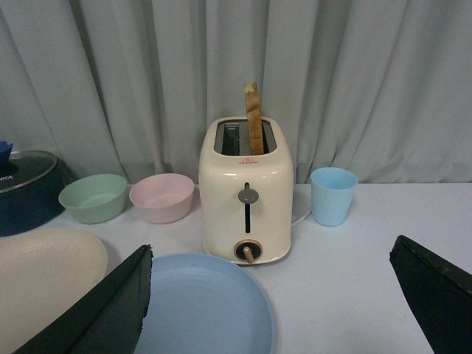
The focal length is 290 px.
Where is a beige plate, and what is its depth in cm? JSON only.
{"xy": [49, 267], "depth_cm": 42.4}
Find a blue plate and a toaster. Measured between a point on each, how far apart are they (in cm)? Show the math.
Blue plate: pixel (209, 307), depth ≈ 36.5 cm
Toaster: pixel (246, 188), depth ≈ 34.7 cm
Gap in the image plane ≈ 15.7 cm
Depth gap = 36.5 − 34.7 = 1.8 cm
Straight-line distance = √(gap in the image plane² + depth gap²) = √(15.7² + 1.8²) = 15.8 cm
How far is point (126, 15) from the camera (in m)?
0.42
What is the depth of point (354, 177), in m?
0.49
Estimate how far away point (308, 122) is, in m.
0.53
